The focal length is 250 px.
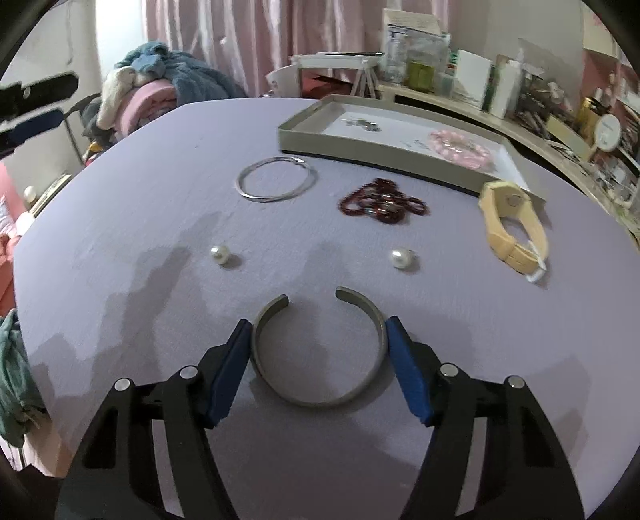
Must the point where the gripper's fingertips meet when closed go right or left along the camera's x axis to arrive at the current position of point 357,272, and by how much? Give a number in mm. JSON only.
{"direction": "right", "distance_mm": 22}

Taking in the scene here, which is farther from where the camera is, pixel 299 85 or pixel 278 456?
pixel 299 85

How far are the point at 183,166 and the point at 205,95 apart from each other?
2.817ft

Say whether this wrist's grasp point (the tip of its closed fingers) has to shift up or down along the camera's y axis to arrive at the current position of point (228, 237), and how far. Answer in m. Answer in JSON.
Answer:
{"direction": "up", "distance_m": 0.053}

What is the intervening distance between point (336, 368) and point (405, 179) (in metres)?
0.18

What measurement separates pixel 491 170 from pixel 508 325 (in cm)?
22.3

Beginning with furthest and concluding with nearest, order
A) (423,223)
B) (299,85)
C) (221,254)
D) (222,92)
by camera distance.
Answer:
(222,92), (299,85), (423,223), (221,254)

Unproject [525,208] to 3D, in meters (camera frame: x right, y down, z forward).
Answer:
(0.180, -0.046, 0.157)

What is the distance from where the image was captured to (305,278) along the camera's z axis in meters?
0.15

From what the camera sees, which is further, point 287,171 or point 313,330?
point 287,171

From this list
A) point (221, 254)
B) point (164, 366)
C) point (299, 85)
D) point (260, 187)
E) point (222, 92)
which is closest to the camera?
point (164, 366)

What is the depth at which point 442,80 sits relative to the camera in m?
0.54

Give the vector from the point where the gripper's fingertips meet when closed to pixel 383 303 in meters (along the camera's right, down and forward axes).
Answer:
(0.034, -0.012, 0.005)

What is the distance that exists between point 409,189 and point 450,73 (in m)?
0.69

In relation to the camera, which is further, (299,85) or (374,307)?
(299,85)

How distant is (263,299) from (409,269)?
9.1 centimetres

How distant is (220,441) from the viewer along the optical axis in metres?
0.09

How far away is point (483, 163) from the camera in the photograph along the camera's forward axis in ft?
0.77

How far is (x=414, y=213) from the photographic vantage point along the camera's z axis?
182 millimetres

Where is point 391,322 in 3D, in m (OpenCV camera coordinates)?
(0.034, 0.029, 0.110)

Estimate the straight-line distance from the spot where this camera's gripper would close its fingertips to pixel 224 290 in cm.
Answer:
6.2

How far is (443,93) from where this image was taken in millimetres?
570

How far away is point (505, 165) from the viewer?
0.853 ft

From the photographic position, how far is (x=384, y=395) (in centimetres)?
10.2

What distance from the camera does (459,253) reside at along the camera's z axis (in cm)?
15.7

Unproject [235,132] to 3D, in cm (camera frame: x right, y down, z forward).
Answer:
(-12.0, -18.2, 30.3)

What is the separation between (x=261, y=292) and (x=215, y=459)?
0.10m
